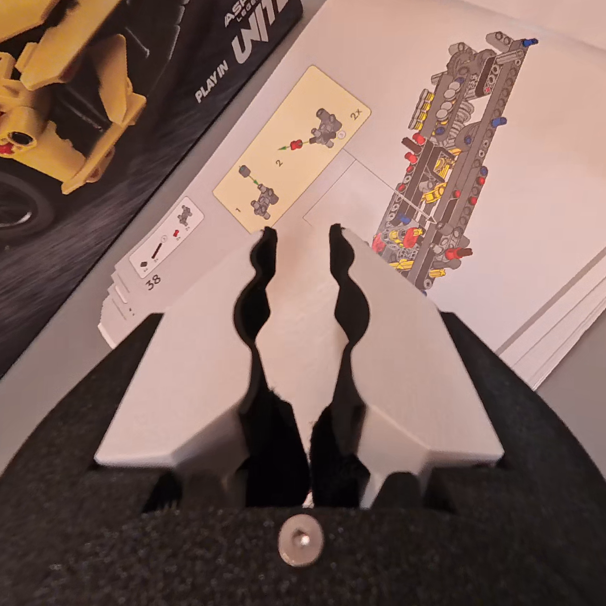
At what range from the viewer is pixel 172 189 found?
0.242 metres

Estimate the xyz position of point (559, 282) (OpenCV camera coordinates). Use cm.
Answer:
(10.6, -0.9, 15.5)

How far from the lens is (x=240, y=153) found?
217 millimetres

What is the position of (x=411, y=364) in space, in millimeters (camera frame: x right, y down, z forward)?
(23, 13, 82)

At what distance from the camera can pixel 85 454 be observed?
66mm

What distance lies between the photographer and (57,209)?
20.4cm

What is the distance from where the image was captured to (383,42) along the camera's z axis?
7.38 inches

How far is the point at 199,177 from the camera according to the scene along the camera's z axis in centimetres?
22.7

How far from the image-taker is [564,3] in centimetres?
18.6

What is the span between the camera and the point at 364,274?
11.0 cm

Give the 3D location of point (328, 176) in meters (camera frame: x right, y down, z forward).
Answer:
(0.014, -0.069, 0.198)

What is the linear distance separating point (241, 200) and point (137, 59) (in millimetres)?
88

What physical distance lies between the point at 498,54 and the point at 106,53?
0.189 metres

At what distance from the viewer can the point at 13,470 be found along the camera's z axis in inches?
2.53

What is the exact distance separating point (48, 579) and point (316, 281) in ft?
0.502
